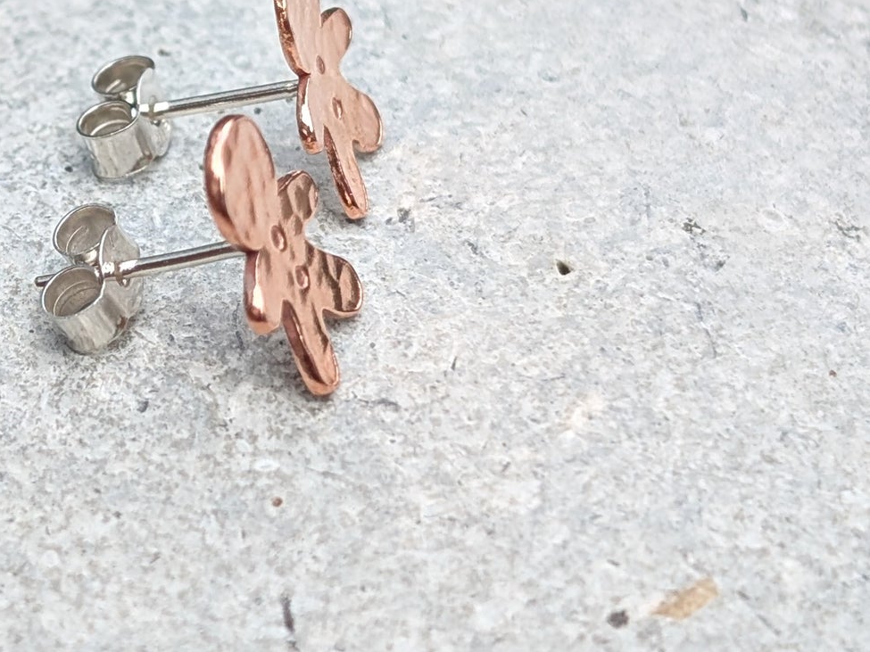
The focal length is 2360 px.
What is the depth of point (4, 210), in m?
0.089
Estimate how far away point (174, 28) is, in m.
0.096
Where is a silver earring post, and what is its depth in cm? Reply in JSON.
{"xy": [150, 113], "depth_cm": 9.0}
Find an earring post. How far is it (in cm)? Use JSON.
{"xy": [221, 100], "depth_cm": 9.1}
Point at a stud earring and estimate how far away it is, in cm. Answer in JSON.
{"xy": [247, 235], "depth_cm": 8.0}
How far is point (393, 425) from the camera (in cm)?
8.2
